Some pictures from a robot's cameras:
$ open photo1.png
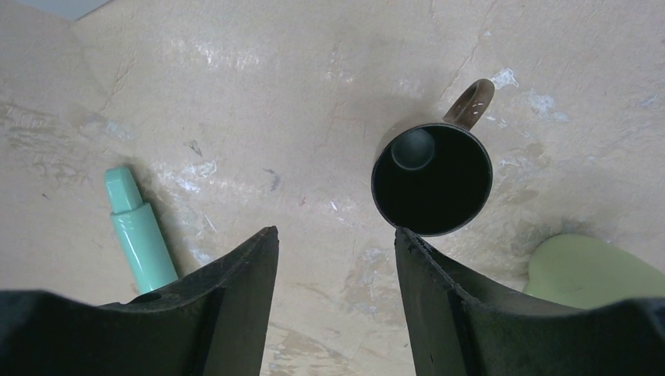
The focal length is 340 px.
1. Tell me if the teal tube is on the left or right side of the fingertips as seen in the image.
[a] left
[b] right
[a] left
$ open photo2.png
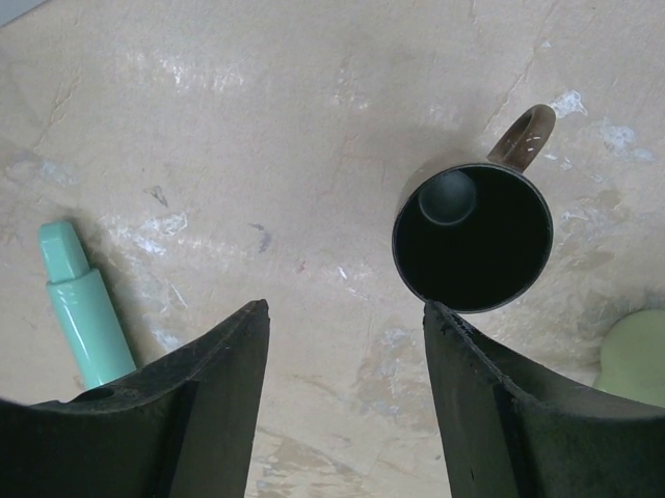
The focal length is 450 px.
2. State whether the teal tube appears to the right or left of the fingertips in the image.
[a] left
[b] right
[a] left
